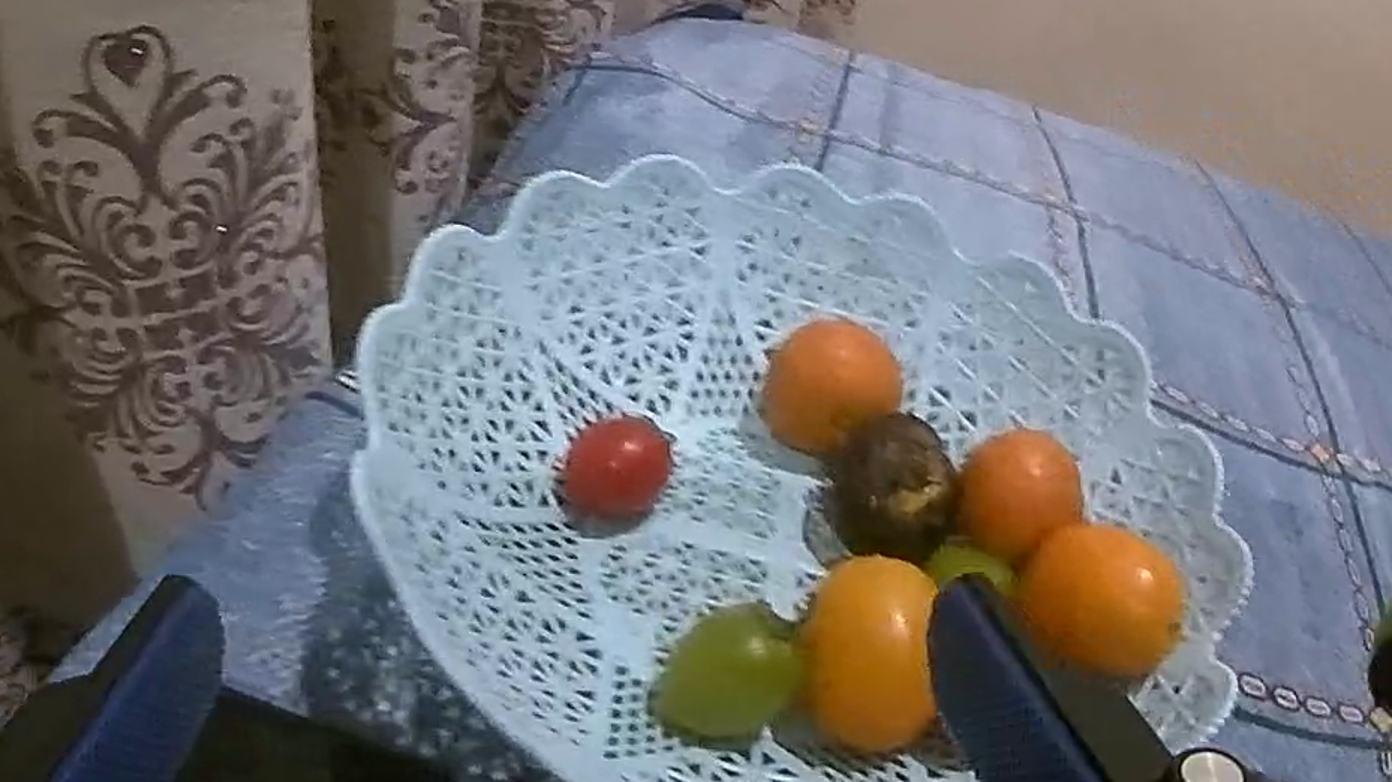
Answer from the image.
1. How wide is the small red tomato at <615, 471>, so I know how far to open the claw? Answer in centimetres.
roughly 2.7 cm
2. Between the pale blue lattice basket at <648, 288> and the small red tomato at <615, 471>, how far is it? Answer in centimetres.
Estimated: 6.8 cm.
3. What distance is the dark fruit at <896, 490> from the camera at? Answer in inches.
About 8.4 in from the camera.
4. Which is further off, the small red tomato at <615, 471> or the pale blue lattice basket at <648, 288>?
The pale blue lattice basket is more distant.
